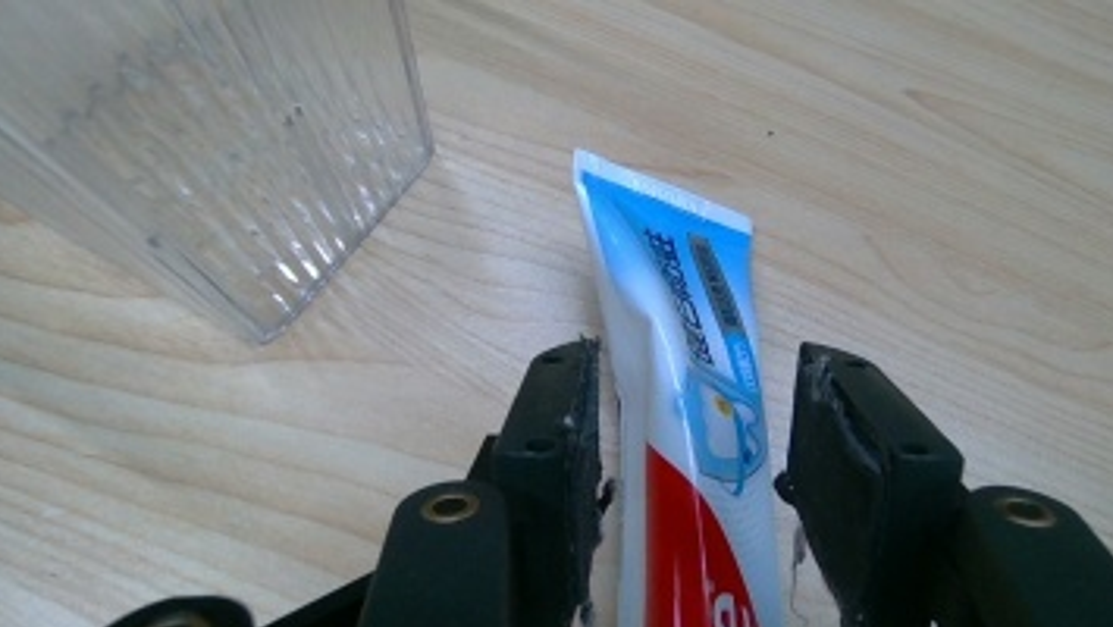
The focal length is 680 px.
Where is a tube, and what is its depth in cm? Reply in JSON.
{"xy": [691, 471], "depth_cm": 13.1}
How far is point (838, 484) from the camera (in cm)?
8.7
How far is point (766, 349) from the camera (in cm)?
18.7
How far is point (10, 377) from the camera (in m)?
0.171
